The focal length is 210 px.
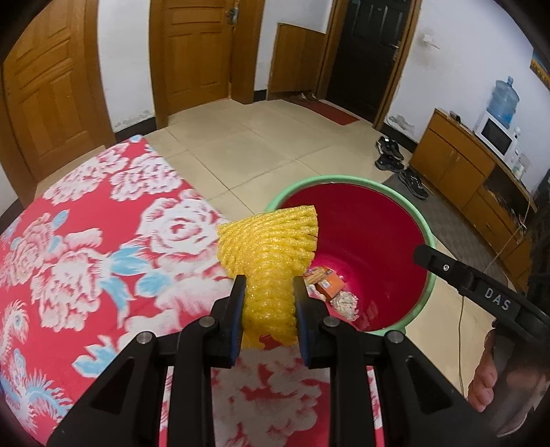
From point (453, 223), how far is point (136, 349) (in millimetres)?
1706

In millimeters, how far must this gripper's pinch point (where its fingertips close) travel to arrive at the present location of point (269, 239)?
27

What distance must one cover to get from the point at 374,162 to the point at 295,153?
0.60 metres

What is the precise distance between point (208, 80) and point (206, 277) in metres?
2.13

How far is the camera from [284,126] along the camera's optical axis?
1.56 metres

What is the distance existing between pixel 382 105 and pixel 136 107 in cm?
225.1

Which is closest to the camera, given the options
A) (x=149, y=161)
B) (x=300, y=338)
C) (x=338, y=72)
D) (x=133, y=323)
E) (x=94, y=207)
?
(x=300, y=338)

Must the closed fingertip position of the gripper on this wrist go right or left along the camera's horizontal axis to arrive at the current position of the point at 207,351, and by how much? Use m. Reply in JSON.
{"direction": "left", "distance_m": 0.023}

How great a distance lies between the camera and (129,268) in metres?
0.16

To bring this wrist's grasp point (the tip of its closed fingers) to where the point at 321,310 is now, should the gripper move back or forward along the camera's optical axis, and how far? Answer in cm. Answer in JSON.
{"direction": "back", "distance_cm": 4.4}

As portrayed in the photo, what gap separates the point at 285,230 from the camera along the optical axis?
0.449 feet

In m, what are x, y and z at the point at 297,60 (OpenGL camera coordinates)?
(0.265, 1.771, -1.719)

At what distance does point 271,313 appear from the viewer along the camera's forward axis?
93 millimetres

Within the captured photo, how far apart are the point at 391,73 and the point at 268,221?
2.31 m

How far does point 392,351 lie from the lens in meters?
0.06

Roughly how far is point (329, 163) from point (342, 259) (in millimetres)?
995

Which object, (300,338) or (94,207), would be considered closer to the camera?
(300,338)

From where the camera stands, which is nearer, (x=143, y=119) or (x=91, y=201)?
(x=91, y=201)

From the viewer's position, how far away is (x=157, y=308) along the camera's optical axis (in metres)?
0.14

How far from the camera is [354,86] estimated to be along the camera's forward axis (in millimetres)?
1919

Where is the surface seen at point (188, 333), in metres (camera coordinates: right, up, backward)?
(-0.031, -0.039, -0.067)

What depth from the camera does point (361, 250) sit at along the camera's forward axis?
0.41 meters

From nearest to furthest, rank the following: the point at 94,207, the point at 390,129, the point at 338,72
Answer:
the point at 94,207
the point at 390,129
the point at 338,72

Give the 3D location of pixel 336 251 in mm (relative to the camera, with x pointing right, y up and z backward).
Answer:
(139, -52, -446)

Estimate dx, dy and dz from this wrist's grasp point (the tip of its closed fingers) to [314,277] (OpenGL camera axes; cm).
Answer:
(8.6, -6.7, -29.1)

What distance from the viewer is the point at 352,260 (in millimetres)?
442

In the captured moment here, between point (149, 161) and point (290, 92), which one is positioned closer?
point (149, 161)
